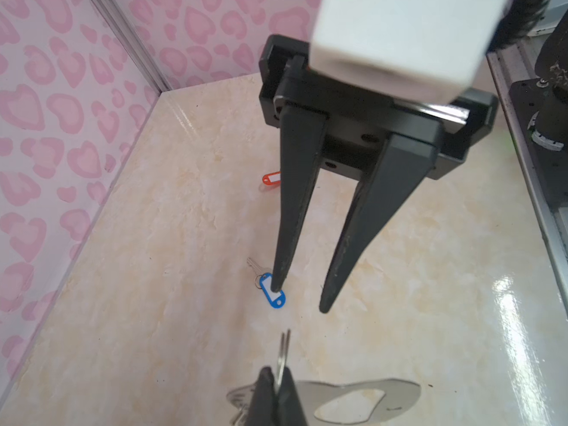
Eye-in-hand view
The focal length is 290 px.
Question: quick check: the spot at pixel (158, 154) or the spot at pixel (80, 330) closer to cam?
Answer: the spot at pixel (80, 330)

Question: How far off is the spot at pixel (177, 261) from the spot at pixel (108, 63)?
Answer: 48.7 centimetres

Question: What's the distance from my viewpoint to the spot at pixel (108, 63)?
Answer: 64.4 centimetres

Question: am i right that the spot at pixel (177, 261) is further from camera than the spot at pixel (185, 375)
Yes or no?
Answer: yes

